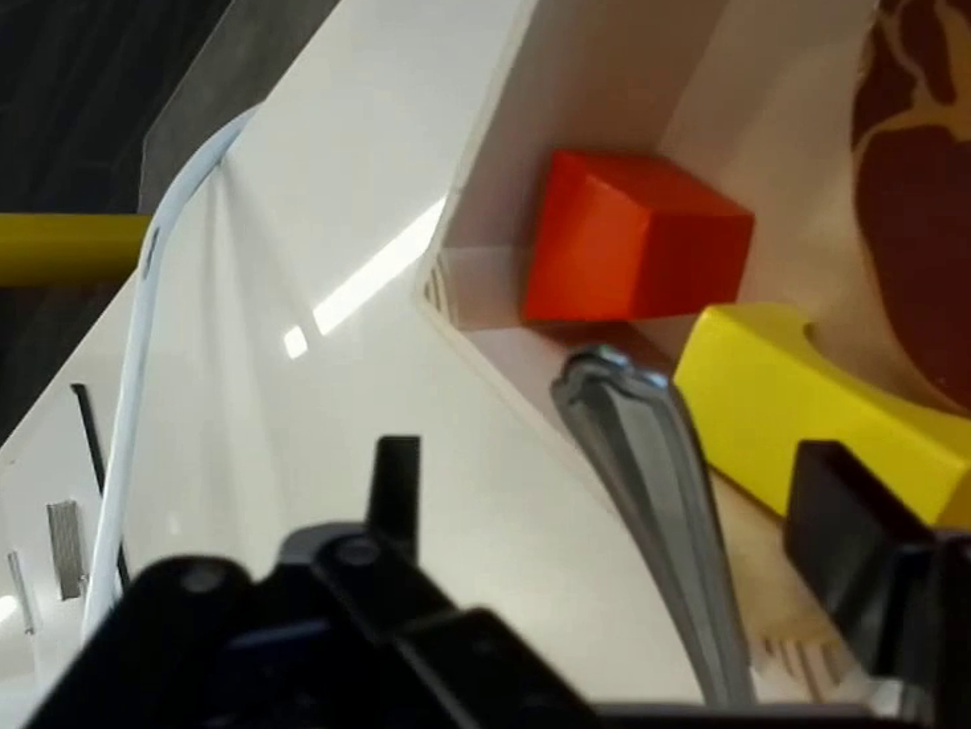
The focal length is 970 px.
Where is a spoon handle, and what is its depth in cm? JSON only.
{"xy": [668, 509], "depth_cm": 17.0}
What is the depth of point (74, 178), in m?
3.127
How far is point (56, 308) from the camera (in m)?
3.383
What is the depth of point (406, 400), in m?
0.341
